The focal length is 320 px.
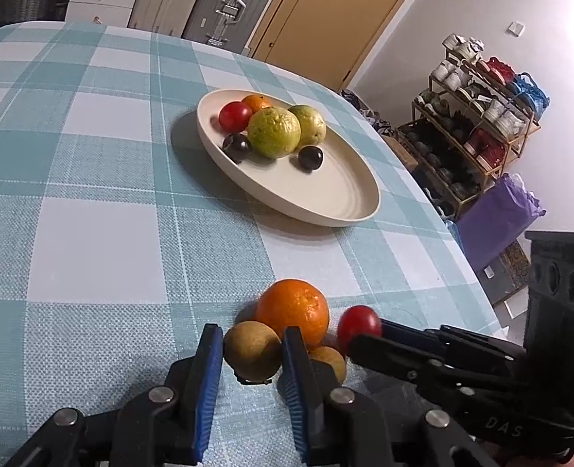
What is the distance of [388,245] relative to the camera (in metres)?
0.316

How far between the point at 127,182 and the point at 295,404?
0.595 feet

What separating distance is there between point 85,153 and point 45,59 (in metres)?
0.203

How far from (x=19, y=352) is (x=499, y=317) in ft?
6.355

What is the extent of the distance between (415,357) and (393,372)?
0.048 ft

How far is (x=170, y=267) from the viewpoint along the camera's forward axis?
172 millimetres

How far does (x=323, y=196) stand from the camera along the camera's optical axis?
302 millimetres

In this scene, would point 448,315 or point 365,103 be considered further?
point 365,103

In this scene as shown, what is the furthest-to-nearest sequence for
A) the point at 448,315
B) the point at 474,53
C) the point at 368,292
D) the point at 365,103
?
1. the point at 365,103
2. the point at 474,53
3. the point at 448,315
4. the point at 368,292

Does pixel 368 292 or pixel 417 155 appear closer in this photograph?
pixel 368 292

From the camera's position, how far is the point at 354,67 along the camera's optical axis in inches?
93.35

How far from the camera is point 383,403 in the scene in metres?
0.183

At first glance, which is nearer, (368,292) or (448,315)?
(368,292)

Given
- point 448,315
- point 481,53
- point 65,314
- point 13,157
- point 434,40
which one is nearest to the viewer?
point 65,314

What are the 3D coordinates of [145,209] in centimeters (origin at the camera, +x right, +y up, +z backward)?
(-9.1, 1.6, -18.9)

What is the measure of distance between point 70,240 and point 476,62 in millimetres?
1910

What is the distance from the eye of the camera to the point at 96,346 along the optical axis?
121 millimetres

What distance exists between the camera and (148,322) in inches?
5.67

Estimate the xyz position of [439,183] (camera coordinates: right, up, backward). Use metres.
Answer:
(0.864, 0.285, -1.623)

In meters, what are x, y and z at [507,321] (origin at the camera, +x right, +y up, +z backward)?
(1.270, -0.469, -1.428)

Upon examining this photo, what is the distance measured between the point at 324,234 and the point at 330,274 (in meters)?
0.042

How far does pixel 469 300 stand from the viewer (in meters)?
0.348

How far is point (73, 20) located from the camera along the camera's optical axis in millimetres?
1032
